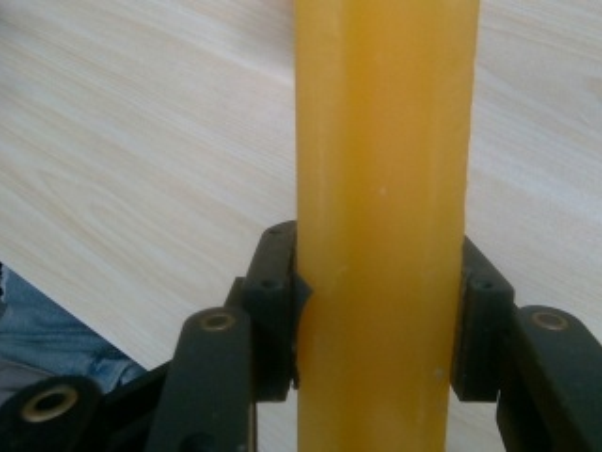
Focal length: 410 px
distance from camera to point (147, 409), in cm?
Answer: 7
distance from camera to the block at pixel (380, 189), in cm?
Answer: 7
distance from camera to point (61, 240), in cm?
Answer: 27
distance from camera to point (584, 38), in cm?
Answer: 20
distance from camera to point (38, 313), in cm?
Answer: 34
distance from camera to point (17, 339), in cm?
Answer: 35
